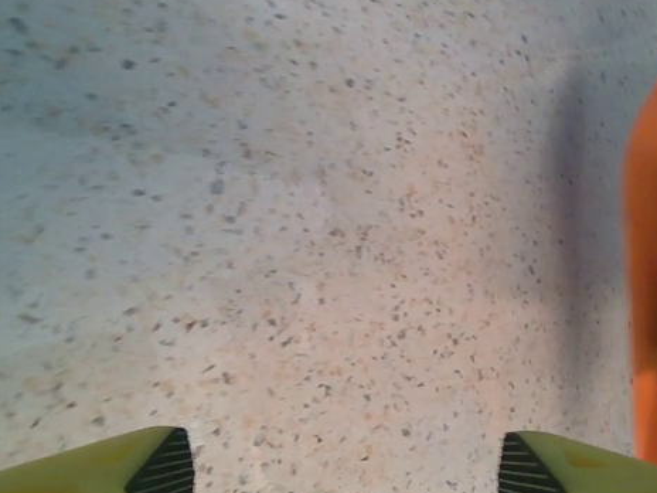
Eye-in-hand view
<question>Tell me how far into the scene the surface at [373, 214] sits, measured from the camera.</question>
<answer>~0.192 m.</answer>
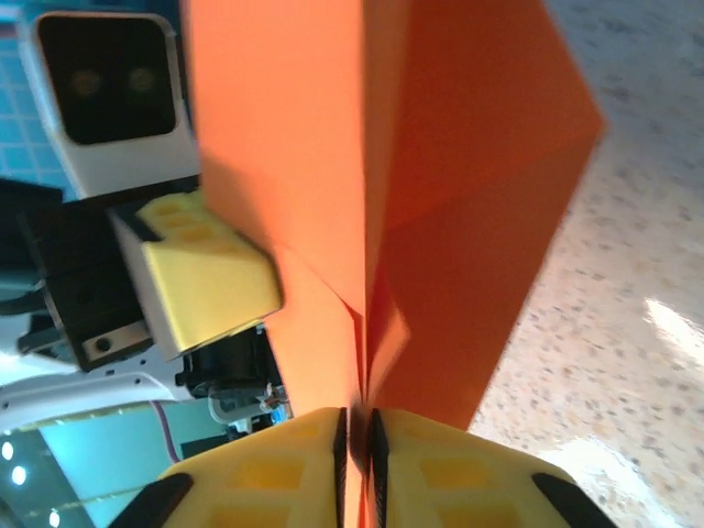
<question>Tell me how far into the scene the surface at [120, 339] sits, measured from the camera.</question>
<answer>~0.176 m.</answer>
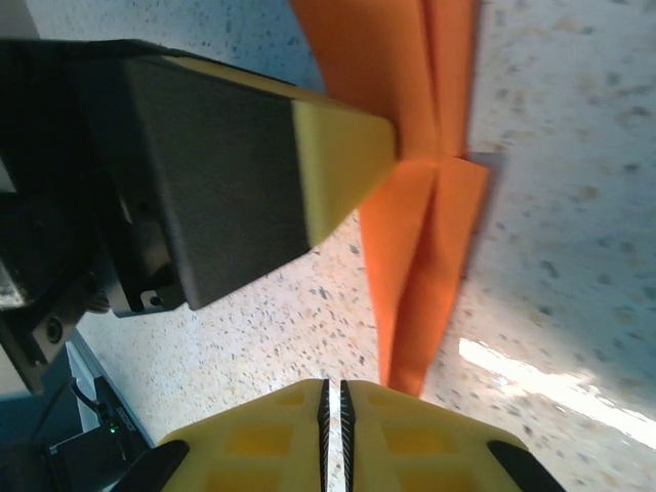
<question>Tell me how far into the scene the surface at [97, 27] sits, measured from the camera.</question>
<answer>~0.276 m.</answer>
